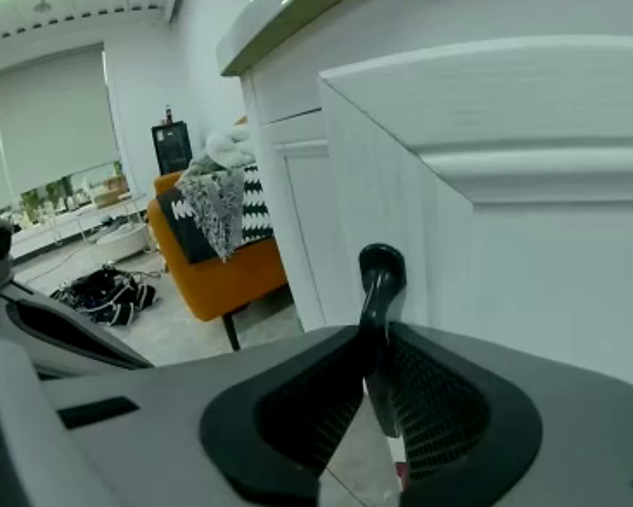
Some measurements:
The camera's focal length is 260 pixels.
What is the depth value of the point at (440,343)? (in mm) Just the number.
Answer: 92
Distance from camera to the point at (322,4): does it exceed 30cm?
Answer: nope
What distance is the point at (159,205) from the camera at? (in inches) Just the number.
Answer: 27.0
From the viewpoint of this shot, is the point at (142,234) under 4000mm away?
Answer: yep
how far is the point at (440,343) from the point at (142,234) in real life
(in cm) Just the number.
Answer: 249.1
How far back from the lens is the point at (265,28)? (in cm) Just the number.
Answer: 21.2
